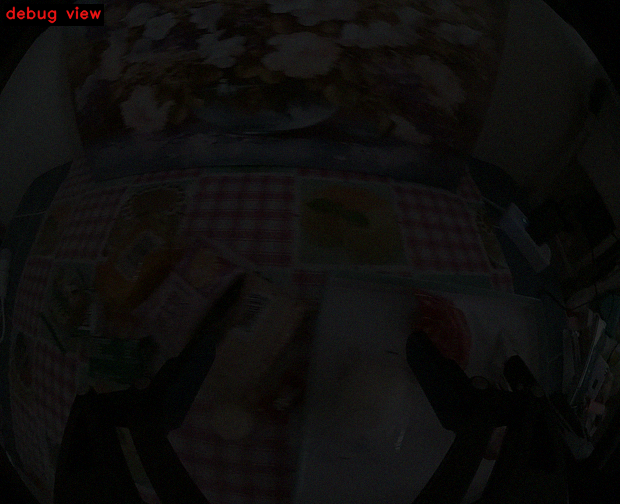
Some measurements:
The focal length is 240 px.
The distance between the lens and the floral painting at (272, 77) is 7.6 inches.
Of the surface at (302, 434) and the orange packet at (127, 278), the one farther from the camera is the orange packet at (127, 278).
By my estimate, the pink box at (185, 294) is 6.6 inches from the camera.
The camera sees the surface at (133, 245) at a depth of 6.6 inches.
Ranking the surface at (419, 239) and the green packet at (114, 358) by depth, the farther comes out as the surface at (419, 239).
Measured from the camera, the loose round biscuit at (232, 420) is 5.2 inches away.
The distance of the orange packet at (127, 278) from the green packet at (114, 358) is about 2.9 inches.
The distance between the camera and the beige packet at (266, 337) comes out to 6.3 inches.
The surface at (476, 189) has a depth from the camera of 12.0 inches.
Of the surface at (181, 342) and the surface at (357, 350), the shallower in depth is the surface at (181, 342).
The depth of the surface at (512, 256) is 10.1 inches.
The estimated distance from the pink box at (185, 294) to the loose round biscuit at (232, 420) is 4.0 inches.
